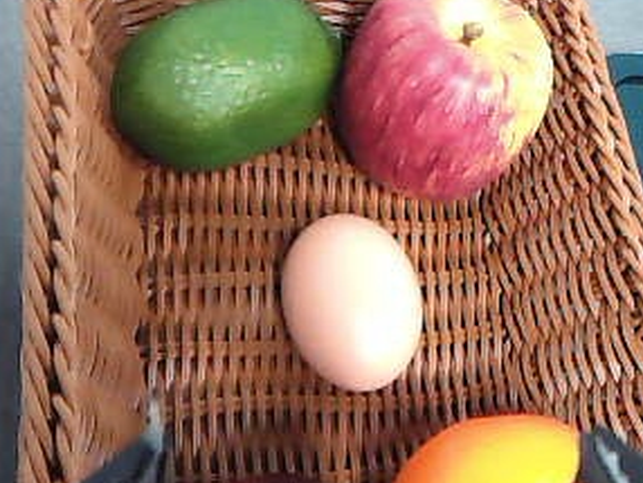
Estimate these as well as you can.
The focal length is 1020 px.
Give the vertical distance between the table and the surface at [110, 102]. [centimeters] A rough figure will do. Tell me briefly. Its height is 4 cm.
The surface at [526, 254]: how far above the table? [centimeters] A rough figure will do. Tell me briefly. Its height is 2 cm.
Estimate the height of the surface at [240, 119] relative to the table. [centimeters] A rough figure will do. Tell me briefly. It's 5 cm up.
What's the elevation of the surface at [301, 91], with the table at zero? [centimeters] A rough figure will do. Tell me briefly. Its height is 5 cm.
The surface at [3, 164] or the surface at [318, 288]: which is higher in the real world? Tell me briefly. It's the surface at [318, 288].
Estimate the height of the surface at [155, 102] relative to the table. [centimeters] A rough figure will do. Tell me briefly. It's 5 cm up.
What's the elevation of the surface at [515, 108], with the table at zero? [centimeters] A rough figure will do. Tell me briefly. Its height is 7 cm.
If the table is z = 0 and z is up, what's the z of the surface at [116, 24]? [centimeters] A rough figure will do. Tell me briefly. Its height is 3 cm.
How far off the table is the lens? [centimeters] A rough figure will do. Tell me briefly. The camera is at 32 cm.
